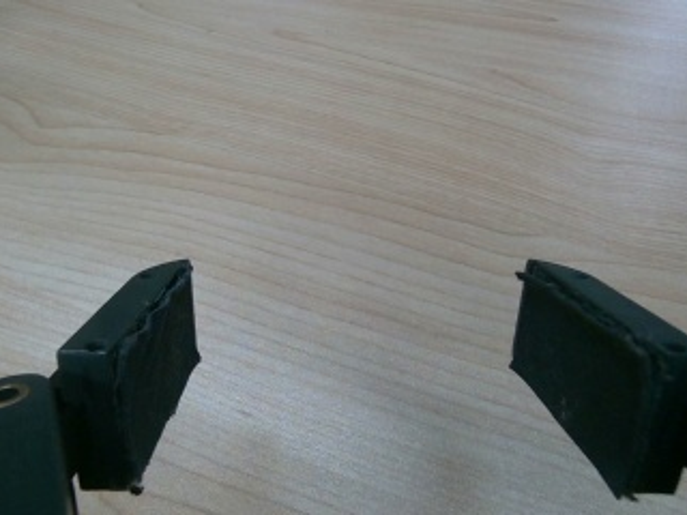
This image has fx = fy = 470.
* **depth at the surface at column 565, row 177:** 19.3 cm
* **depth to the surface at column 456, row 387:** 14.3 cm
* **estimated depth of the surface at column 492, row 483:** 12.9 cm
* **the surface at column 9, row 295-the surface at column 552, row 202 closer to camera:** The surface at column 9, row 295
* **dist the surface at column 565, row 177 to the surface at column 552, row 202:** 1.6 cm
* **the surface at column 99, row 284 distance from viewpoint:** 16.1 cm
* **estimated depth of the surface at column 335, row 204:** 18.3 cm
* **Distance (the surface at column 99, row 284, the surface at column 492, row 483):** 14.1 cm
